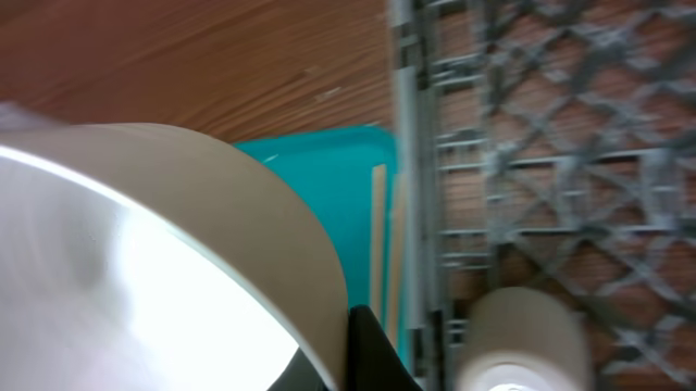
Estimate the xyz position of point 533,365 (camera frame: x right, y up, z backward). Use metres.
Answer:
(0.089, -0.081, -0.165)

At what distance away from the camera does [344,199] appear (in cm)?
33.9

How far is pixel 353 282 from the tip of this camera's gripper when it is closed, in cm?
23.9

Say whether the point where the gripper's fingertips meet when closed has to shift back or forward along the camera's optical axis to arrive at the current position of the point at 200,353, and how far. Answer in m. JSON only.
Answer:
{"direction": "forward", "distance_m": 0.029}

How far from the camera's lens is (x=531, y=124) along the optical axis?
27.4 cm

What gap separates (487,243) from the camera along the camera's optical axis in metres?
0.283

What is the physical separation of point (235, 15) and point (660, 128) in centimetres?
42.1

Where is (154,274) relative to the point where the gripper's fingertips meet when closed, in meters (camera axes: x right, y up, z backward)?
(-0.066, 0.007, -0.027)

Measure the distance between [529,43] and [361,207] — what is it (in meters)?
0.194

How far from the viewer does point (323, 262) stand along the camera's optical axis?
0.088 metres

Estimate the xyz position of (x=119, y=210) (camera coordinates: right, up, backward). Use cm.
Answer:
(-7.3, -0.5, -11.3)

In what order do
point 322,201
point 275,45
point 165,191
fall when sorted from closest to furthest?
point 165,191, point 322,201, point 275,45

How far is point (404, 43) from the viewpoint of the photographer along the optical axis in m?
0.226

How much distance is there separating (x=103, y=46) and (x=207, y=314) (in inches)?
21.50

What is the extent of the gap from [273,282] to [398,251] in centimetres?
25.9

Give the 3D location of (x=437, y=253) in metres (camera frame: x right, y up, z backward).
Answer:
(0.067, -0.043, -0.255)

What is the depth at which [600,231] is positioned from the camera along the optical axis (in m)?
0.253

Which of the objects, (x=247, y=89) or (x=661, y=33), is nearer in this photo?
(x=661, y=33)

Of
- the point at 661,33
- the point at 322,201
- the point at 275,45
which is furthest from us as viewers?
the point at 275,45

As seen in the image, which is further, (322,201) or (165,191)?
(322,201)

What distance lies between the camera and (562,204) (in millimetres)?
261

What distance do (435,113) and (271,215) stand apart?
24.9 centimetres

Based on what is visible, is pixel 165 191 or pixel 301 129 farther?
pixel 301 129

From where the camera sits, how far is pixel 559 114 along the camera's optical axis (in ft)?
0.874

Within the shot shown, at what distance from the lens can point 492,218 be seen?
0.283 metres

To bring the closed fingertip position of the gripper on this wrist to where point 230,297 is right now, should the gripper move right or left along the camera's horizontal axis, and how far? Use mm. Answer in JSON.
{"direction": "left", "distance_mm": 39}

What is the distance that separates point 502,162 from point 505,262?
7.9 centimetres
